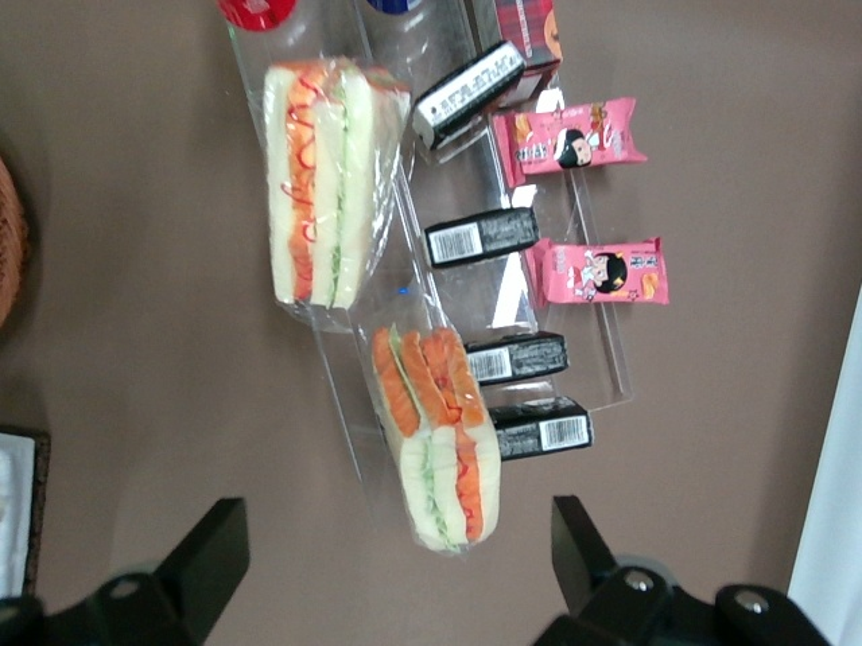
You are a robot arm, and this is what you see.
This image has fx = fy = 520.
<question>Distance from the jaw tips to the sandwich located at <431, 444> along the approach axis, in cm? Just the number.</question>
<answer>7.8</answer>
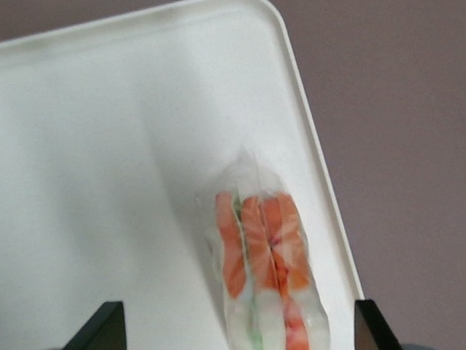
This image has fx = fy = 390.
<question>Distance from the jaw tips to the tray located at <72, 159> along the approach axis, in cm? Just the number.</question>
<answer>11.2</answer>
